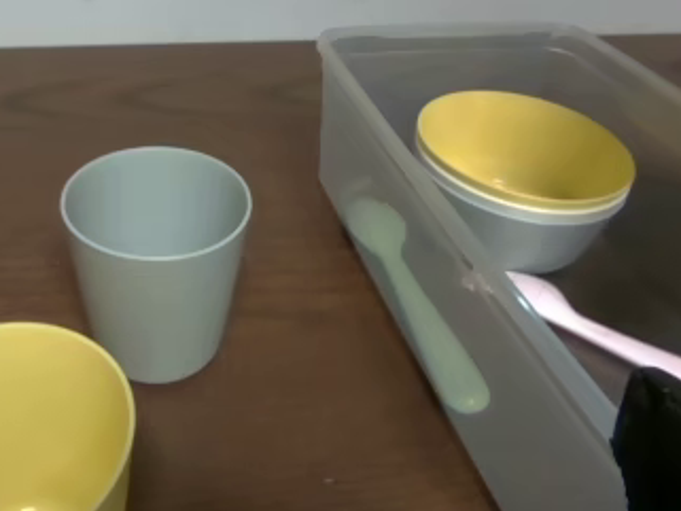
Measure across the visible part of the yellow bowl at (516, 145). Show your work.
True size ≈ 11.8 cm
Edge pixels: (419, 125), (633, 178)
Size in the image = √((633 − 419)² + (178 − 125)²) = 220 px
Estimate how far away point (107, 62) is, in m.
0.571
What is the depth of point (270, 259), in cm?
38.4
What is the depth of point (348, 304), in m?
0.360
